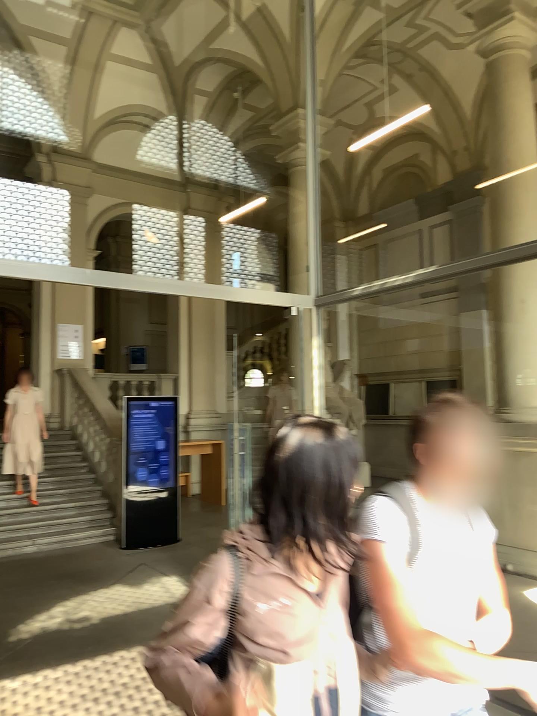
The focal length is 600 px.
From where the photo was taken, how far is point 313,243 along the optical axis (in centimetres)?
382

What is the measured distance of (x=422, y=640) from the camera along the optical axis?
137 centimetres

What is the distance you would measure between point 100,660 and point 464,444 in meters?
3.40

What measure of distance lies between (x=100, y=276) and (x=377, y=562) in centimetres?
218

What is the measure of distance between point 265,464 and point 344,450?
0.18 metres

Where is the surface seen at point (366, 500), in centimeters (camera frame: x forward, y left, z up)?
(166, -28, -42)

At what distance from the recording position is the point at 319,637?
1.33m

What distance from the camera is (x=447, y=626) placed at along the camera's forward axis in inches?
61.3

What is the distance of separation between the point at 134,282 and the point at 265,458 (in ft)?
6.41

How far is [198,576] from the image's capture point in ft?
4.31

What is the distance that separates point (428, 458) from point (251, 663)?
2.16 ft

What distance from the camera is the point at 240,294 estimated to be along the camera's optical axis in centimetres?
361

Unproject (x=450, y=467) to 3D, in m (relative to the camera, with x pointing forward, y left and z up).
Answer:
(1.55, -0.47, -0.30)

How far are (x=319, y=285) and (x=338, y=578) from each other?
2.63m

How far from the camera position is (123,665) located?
12.6 ft

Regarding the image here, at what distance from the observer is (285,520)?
1301 mm

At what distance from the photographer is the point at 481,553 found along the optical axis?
1.63 metres

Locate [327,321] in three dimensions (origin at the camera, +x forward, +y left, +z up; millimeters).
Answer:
(3791, -380, 181)
